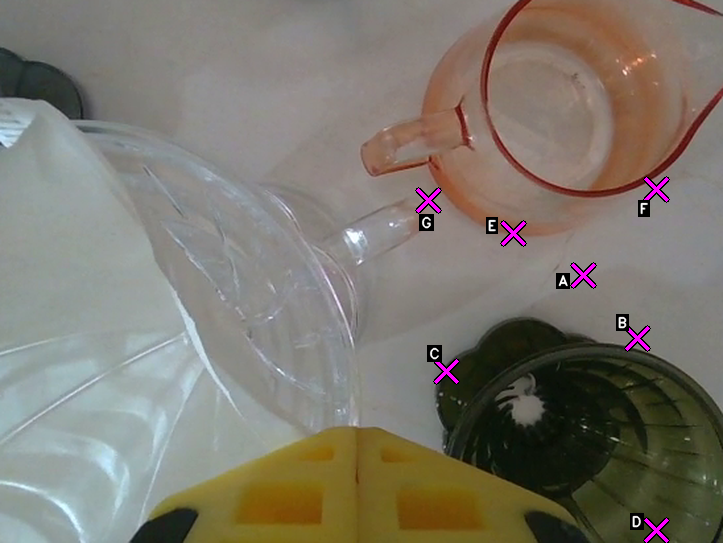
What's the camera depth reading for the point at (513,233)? 10.3 in
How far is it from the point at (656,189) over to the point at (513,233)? 2.9 in
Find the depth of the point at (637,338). 10.4 in
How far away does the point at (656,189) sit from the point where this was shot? 10.1 in
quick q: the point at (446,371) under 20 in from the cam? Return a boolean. true
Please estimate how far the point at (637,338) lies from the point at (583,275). 1.7 in
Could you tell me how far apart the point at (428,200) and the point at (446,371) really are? 3.4 in
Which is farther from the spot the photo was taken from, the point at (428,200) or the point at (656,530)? the point at (428,200)
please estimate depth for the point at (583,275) 10.3 in
